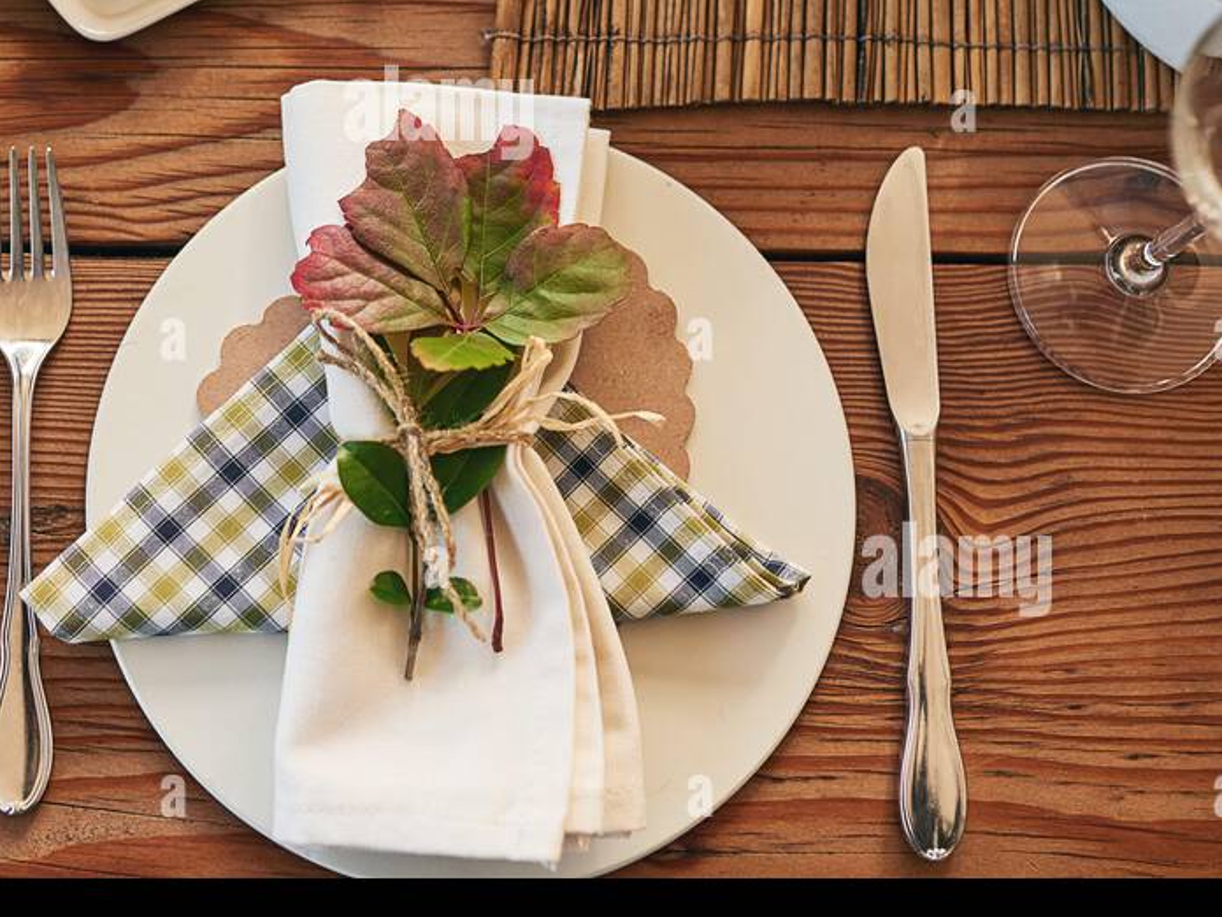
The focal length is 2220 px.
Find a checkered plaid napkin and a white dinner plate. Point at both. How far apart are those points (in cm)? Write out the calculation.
Checkered plaid napkin: at (278, 466), depth ≈ 72.2 cm
White dinner plate: at (676, 656), depth ≈ 72.2 cm
Offset across the image ≈ 14.4 cm
Depth offset = 72.2 − 72.2 = 0.0 cm
Straight-line distance = √(offset across the image² + depth offset²) = √(14.4² + 0.0²) = 14.4 cm
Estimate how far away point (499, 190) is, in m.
0.698
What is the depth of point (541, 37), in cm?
77.2
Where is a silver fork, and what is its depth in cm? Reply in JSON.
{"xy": [21, 345], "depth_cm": 74.6}
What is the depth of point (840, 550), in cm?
73.0
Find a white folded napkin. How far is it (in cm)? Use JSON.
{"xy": [555, 610], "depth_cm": 69.2}
